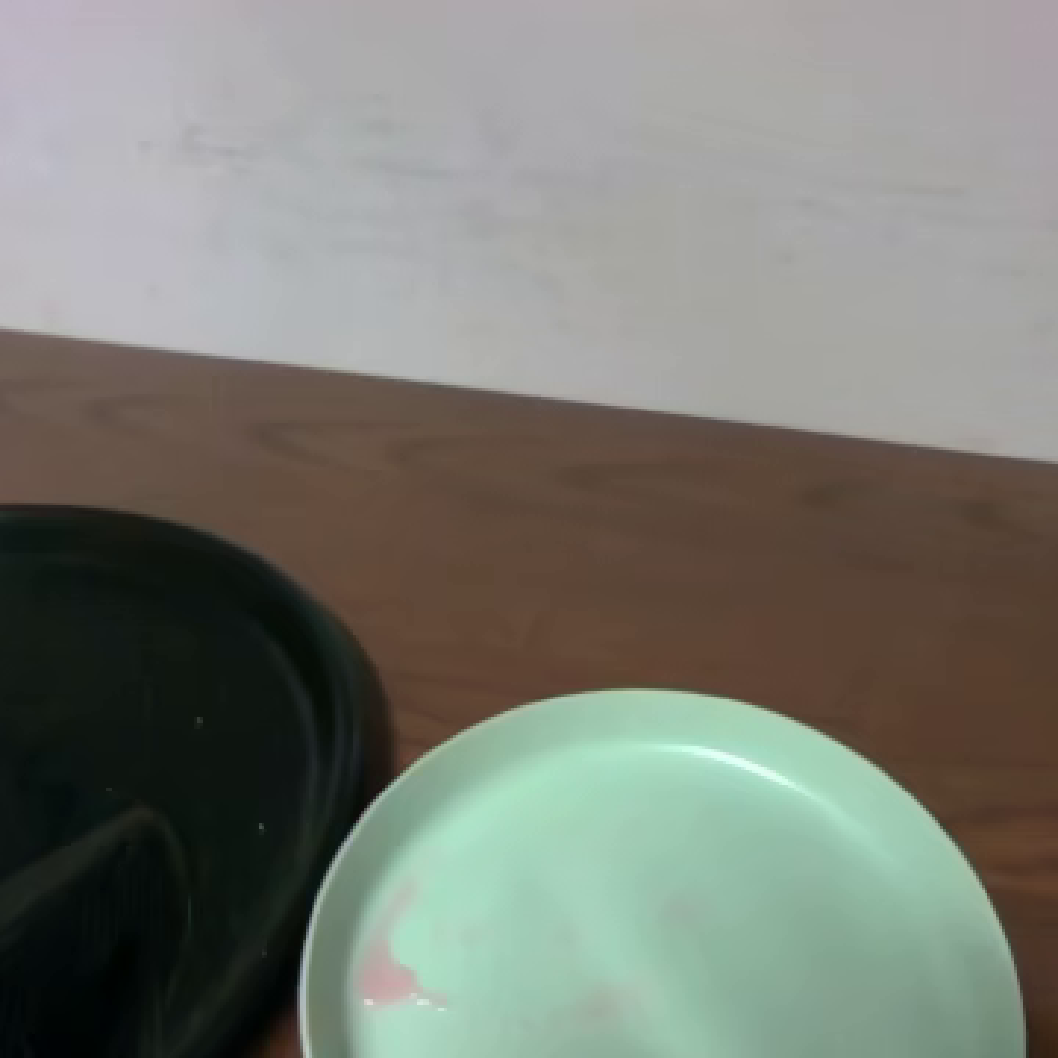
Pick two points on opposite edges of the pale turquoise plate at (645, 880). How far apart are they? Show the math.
True size ~ 18.5 cm
Opposite edges: (330, 874), (974, 874)
Size in pixels = 974 - 330 = 644 px
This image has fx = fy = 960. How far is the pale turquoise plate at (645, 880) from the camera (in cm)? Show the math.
Depth = focal length * true size / size in pixels = 960 * 18.5 / 644 = 27.6 cm
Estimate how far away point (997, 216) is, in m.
0.536
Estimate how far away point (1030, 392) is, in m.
0.579
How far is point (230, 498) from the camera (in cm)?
49.8
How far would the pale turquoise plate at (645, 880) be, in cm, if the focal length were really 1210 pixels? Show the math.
Depth = focal length * true size / size in pixels = 1210 * 18.5 / 644 = 34.8 cm
